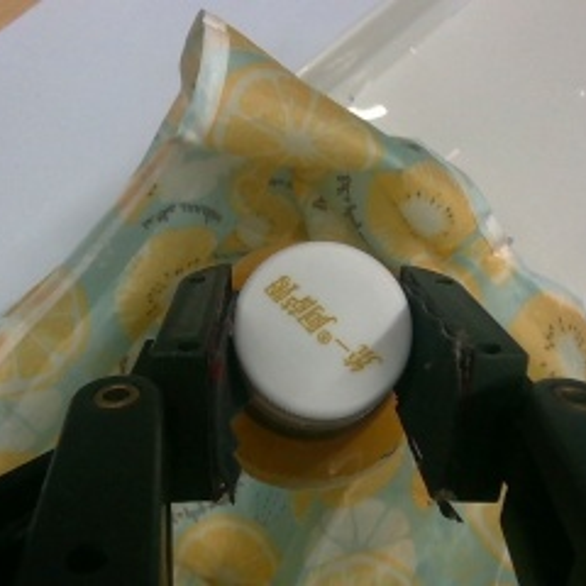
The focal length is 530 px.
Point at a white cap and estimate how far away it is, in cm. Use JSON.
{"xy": [321, 313], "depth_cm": 9.6}
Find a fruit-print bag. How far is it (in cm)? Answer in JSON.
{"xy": [347, 504], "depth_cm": 19.0}
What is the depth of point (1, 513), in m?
0.065
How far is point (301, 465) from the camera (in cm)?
11.3
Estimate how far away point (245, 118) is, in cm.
14.6
